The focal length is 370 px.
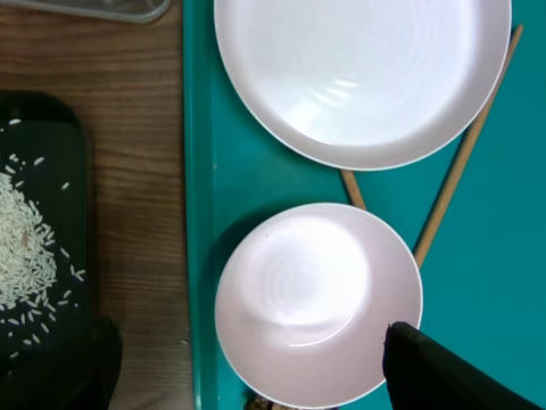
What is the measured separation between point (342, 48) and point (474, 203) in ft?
0.470

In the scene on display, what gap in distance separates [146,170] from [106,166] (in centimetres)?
2.4

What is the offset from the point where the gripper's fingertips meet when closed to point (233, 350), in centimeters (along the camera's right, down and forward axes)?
(-1.7, 5.0, 11.8)

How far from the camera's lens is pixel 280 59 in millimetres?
231

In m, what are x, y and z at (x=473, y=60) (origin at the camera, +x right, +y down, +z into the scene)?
(0.131, -0.094, 0.246)

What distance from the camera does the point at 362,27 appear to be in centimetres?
24.0

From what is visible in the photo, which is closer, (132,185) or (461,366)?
(461,366)

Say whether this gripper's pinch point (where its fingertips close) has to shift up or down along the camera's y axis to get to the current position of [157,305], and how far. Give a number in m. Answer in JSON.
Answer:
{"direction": "down", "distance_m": 0.033}

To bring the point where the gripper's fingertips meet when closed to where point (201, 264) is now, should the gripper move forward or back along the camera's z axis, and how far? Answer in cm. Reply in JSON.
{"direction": "forward", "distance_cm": 13.7}

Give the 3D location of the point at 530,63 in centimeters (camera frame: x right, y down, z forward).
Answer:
(18.1, -10.0, 26.6)

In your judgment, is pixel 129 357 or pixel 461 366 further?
pixel 129 357

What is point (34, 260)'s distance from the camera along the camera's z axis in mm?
221

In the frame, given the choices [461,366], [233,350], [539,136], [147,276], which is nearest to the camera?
[461,366]

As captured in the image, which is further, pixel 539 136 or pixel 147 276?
pixel 539 136

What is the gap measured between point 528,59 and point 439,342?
210mm

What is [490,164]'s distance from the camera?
0.269 metres

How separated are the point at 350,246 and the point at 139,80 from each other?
17.0cm

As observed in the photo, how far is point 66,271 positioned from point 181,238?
2.93 inches

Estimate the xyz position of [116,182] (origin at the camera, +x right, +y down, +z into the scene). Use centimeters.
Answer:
(-9.9, -1.4, 22.9)

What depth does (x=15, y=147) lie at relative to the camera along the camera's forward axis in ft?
0.702

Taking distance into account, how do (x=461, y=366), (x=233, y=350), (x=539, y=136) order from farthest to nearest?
(x=539, y=136), (x=233, y=350), (x=461, y=366)

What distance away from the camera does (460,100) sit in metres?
0.247

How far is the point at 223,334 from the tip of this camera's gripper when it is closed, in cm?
12.5

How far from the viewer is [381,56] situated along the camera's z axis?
0.244m

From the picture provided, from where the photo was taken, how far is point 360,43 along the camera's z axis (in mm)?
241

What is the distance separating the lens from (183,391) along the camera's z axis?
24.9 centimetres
